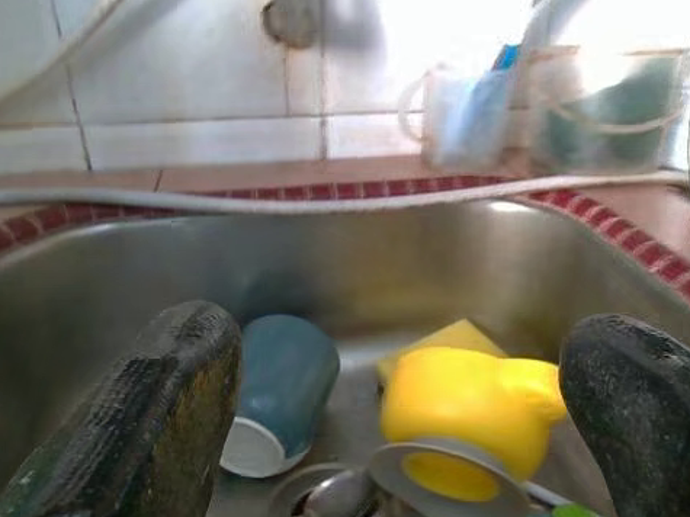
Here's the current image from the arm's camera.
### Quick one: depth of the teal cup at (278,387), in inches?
approximately 14.7 in

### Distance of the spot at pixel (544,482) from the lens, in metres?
approximately 0.376 m

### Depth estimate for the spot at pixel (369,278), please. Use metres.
approximately 0.451 m

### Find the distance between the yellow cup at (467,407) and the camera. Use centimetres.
approximately 32.1 cm

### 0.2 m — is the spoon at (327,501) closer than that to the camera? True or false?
false

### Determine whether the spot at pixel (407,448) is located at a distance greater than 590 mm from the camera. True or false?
false

